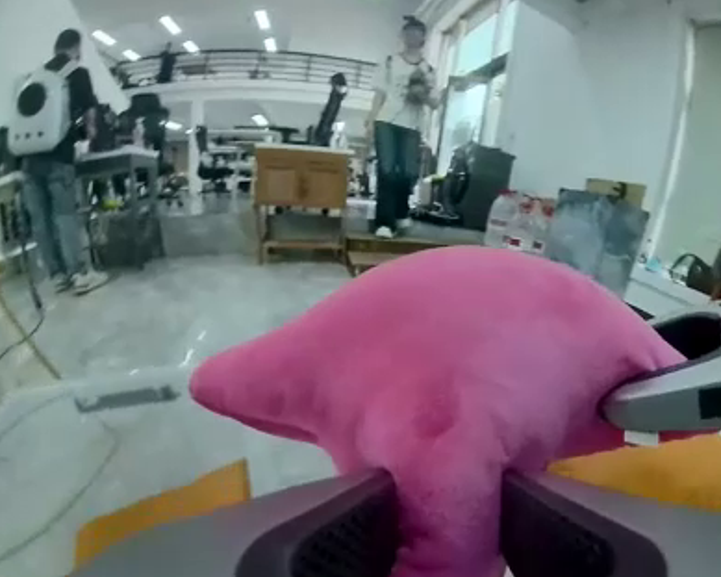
How far away does point (x=202, y=340) sit from the point where this was shot?
[a] 63 cm
[b] 105 cm
b
How far away does point (x=303, y=101) sit from the point where this was shot?
[a] 1829 cm
[b] 1118 cm
[c] 684 cm
c
How far away does point (x=666, y=251) sit from the point where this was shot?
[a] 409 cm
[b] 132 cm
[c] 75 cm
[d] 232 cm
b
How far away does point (x=503, y=230) sit from the point where this was shot?
[a] 123 cm
[b] 223 cm
[c] 404 cm
b
How far away does point (x=594, y=258) sit from the point where this was shot?
[a] 72 cm
[b] 143 cm
[c] 286 cm
[d] 36 cm
b
How far away does point (x=290, y=268) sit from the point where this was shot?
[a] 197 cm
[b] 288 cm
[c] 611 cm
[d] 419 cm
a
